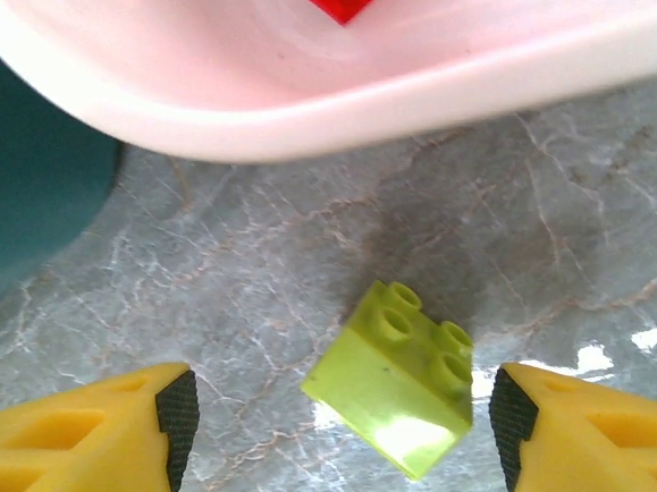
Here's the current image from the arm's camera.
check: width of the small green square @ [395, 379] < 2 inches?

Yes.

Need depth of the small green square @ [395, 379] from the camera. Answer in inches. Answer in a sentence.

The camera's distance to the small green square @ [395, 379] comes out to 3.5 inches.

